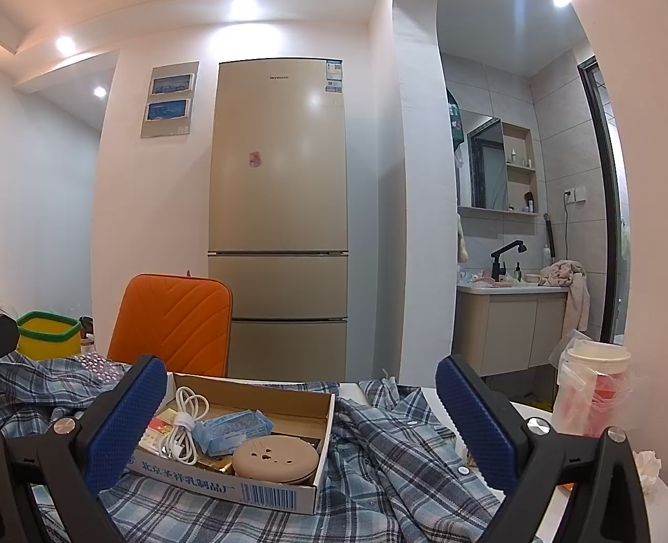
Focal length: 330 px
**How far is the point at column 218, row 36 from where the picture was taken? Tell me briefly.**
Looking through the camera, the point at column 218, row 36 is about 60.8 in away.

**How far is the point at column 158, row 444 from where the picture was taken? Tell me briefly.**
Looking through the camera, the point at column 158, row 444 is about 10.1 in away.

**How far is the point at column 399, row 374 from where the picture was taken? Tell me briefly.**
Looking through the camera, the point at column 399, row 374 is about 52.0 in away.

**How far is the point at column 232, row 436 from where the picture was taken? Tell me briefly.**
Looking through the camera, the point at column 232, row 436 is about 11.3 in away.

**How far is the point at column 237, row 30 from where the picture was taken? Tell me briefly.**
Looking through the camera, the point at column 237, row 30 is about 61.2 in away.

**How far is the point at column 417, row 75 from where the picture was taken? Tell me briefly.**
Looking through the camera, the point at column 417, row 75 is about 49.4 in away.

